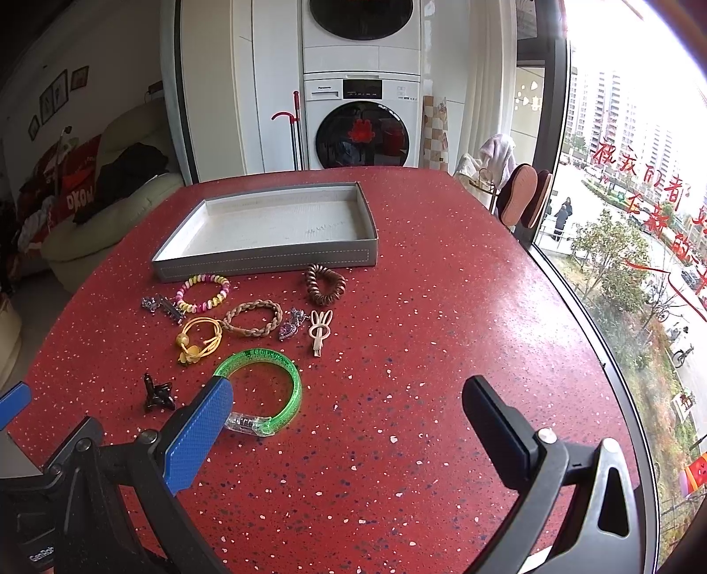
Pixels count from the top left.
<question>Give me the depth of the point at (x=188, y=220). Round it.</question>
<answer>38 cm.</answer>
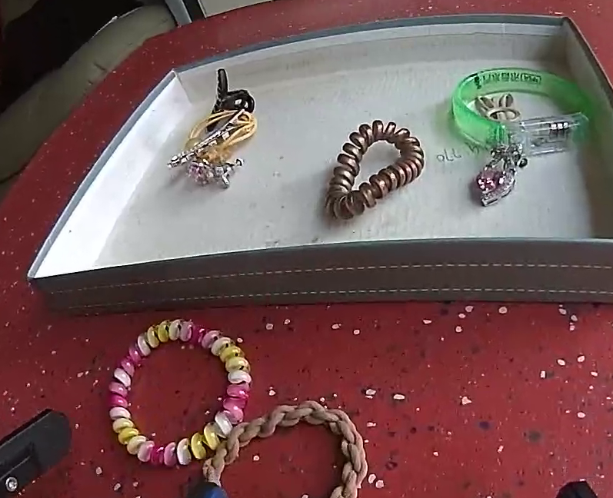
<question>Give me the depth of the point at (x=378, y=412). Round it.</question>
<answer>15 cm.</answer>
